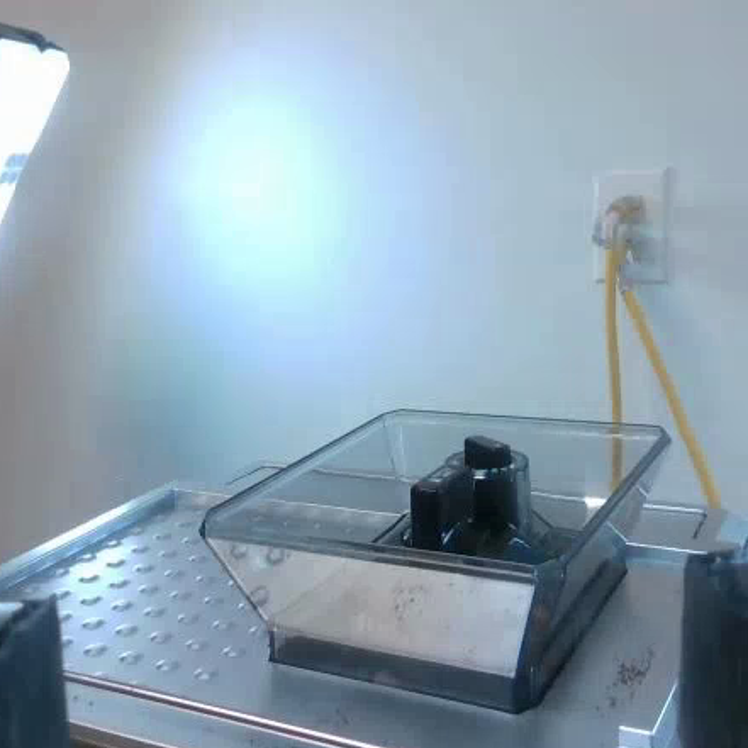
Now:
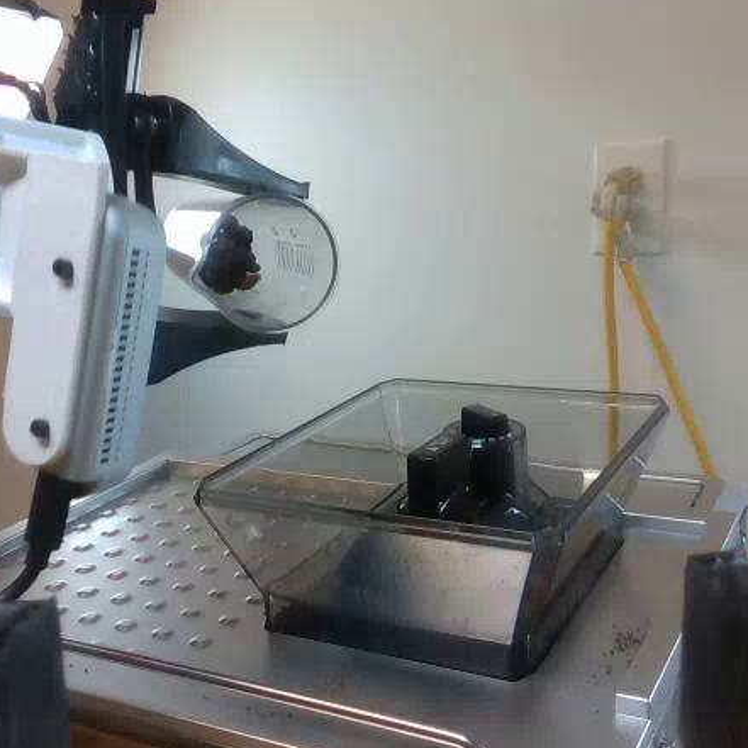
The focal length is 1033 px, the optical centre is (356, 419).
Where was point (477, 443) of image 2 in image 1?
[480, 474]
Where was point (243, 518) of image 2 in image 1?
[247, 549]
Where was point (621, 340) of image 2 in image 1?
[624, 367]
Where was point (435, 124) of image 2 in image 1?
[437, 154]
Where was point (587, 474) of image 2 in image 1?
[590, 503]
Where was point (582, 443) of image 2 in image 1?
[585, 472]
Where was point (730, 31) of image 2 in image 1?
[729, 62]
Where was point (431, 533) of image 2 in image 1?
[434, 565]
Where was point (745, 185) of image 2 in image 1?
[745, 214]
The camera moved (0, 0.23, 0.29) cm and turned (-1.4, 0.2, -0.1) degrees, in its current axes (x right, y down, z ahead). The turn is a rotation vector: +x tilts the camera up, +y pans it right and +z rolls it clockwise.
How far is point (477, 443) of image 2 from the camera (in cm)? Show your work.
Same point in image 1: (480, 474)
Lens distortion: small
With the camera's turn undone = (480, 474) rotated by (1.4, -0.2, 0.1) degrees = (476, 449)
Parallax in y = 449 - 443 = 6 px, too small to triangulate
Estimated depth ~ 40.3 cm
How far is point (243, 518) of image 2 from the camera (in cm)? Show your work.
Same point in image 1: (247, 549)
Lens distortion: small
With the camera's turn undone = (247, 549) rotated by (1.4, -0.2, 0.1) degrees = (243, 523)
Parallax in y = 523 - 518 = 5 px, too small to triangulate
Estimated depth ~ 34.5 cm
